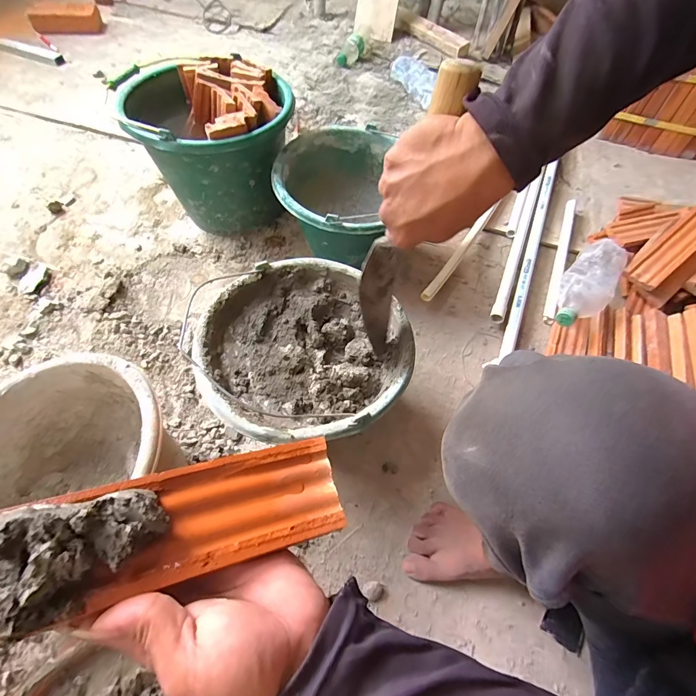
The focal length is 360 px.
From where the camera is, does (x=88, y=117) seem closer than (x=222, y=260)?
No

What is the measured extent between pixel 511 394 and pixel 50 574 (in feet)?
0.803

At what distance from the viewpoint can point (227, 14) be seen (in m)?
1.337

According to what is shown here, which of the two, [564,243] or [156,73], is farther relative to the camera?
[564,243]

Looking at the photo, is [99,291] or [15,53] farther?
[15,53]

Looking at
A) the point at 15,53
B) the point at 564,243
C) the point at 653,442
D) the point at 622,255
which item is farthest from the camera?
the point at 15,53

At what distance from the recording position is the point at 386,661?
20.3 centimetres

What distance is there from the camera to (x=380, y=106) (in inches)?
43.38

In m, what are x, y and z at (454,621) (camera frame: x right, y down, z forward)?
(0.140, 0.357, 0.471)

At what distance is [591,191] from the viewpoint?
92.6cm

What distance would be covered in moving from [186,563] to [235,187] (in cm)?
64.4

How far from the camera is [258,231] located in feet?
2.625

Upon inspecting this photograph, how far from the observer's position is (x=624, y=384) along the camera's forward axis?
171mm

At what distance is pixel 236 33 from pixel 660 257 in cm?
152.0

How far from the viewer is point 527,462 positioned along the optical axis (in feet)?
0.555

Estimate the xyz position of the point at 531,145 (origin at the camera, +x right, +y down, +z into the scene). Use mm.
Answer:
(118, -131, 232)

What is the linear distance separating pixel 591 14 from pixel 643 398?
219mm

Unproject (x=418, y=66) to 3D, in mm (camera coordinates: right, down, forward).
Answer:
(218, -868, 1110)

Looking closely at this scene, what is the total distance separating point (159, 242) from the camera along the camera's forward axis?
76.2cm

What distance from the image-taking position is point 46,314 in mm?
654

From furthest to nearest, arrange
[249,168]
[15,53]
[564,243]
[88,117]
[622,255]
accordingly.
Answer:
[15,53]
[88,117]
[564,243]
[622,255]
[249,168]

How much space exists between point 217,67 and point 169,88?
107 mm

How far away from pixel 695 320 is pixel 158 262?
997 millimetres
